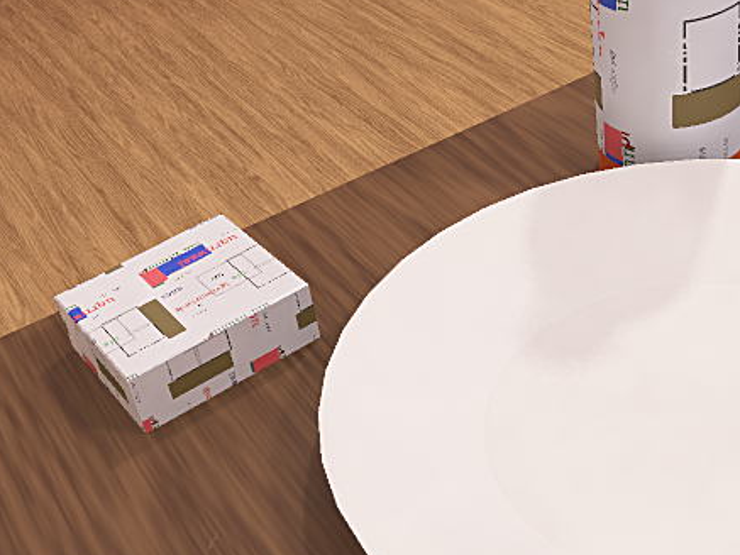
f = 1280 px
Estimate the camera's range to the box near x=187, y=320. In cm, please. Answer: 48.7 cm
Based on this photo, what's the distance between the box near x=187, y=320 and the point at x=226, y=271 in cm? Answer: 3.2 cm
distance camera the point at x=522, y=142
In cm, please. Answer: 60.3 cm
Along the viewing direction, how far away is the point at x=483, y=54 in cm? Answer: 261.8 cm
